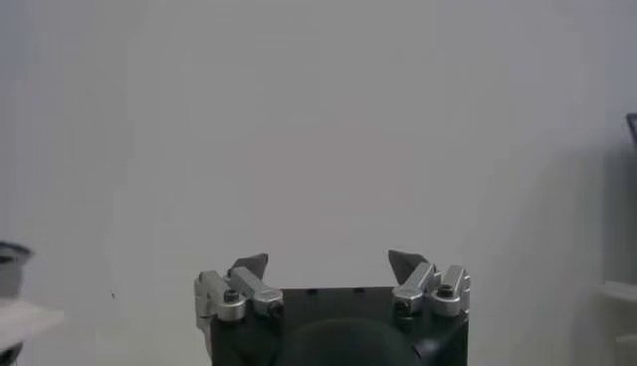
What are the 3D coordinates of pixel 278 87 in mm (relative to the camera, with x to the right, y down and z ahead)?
(-66, -157, 506)

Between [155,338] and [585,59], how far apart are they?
2.657ft

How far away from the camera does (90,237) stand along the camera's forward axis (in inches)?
18.77

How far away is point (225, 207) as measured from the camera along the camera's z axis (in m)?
0.490

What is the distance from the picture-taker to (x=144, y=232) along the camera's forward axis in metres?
0.482

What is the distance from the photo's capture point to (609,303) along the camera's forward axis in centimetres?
50.7

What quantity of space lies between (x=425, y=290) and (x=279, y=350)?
0.081 meters

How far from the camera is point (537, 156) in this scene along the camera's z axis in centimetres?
52.4

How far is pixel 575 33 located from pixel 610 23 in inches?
2.42

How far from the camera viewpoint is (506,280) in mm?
505

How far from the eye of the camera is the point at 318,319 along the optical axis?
140mm

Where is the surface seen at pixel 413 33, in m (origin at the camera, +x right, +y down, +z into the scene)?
(0.149, -0.249, 0.523)

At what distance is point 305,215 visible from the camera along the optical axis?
0.496 metres

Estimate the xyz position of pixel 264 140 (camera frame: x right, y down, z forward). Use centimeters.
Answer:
(-8.6, -7.3, 50.0)

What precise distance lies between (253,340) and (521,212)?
517mm

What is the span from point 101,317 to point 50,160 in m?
0.241

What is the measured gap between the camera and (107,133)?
19.12 inches

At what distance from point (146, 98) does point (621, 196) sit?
764 mm
